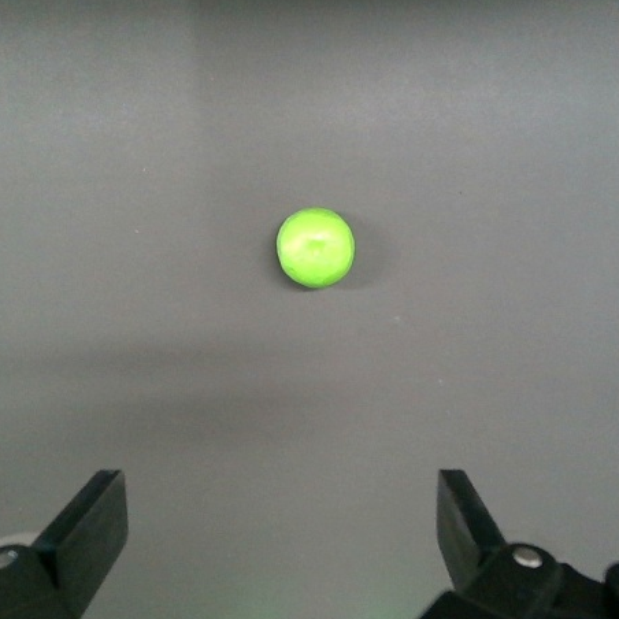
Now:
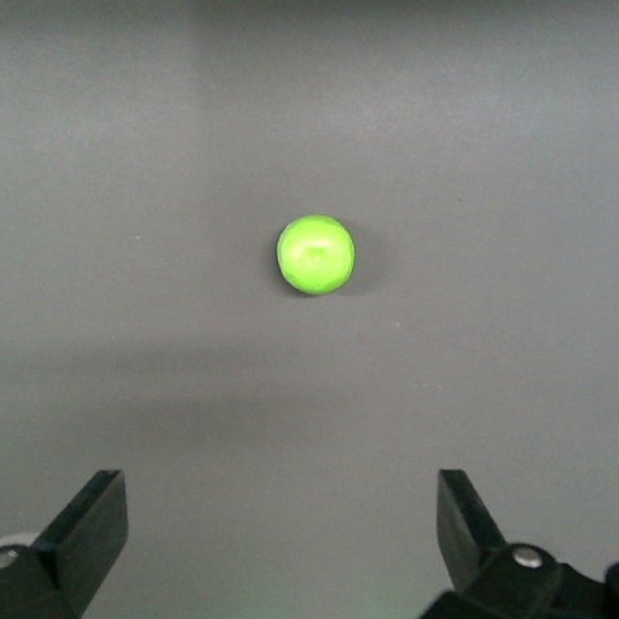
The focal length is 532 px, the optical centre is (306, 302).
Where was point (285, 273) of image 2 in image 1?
[285, 266]
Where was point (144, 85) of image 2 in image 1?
[142, 77]
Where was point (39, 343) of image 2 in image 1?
[37, 337]
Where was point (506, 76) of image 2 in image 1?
[507, 67]
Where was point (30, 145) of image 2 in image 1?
[28, 139]
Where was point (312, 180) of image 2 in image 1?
[312, 172]
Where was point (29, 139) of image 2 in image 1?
[26, 132]
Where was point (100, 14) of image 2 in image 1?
[98, 5]
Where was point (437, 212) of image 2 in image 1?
[438, 205]
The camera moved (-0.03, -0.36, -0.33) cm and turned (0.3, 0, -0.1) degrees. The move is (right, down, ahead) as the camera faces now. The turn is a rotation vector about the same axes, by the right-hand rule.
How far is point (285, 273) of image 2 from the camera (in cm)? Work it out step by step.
Same point in image 1: (285, 266)
Lens distortion: small
Corrected for the turn = (285, 266) rotated by (-0.3, 0, 0.1) degrees = (285, 269)
Disparity in y = 269 - 273 = -4 px, too small to triangulate
Depth ≈ 50.6 cm
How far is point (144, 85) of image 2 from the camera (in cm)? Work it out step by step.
Same point in image 1: (142, 77)
Lens distortion: small
Corrected for the turn = (142, 77) rotated by (-0.3, 0, 0.1) degrees = (143, 80)
Disparity in y = 80 - 85 = -5 px, too small to triangulate
Depth ≈ 53.4 cm
